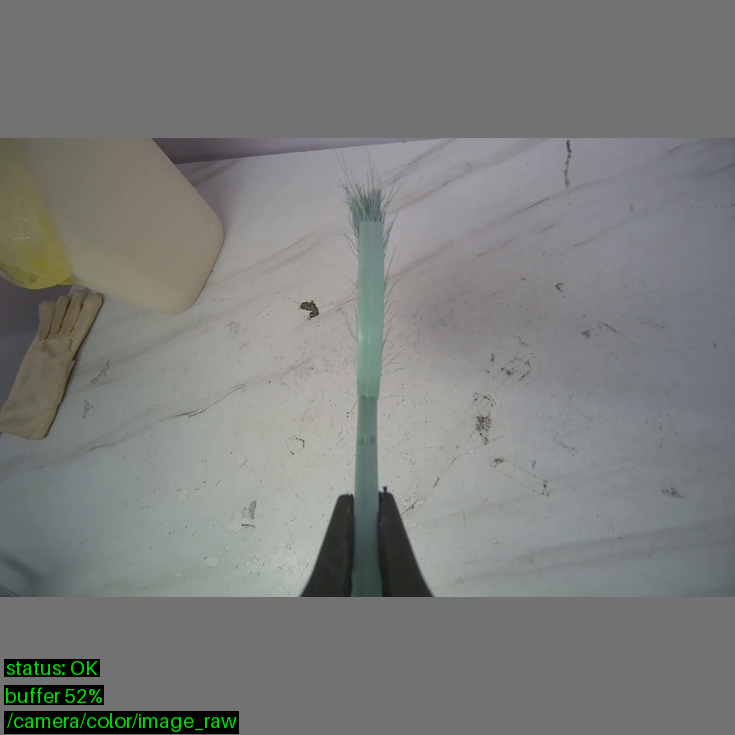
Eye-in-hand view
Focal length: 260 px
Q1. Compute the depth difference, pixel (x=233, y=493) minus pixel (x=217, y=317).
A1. -8.0cm

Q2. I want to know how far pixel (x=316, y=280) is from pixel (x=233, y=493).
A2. 28.0cm

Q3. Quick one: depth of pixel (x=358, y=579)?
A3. 7.1cm

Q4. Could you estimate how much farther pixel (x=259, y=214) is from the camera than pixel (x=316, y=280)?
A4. 6.2cm

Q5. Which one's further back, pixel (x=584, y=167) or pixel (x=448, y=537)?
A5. pixel (x=584, y=167)

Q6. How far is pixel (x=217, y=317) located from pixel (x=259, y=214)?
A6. 17.9cm

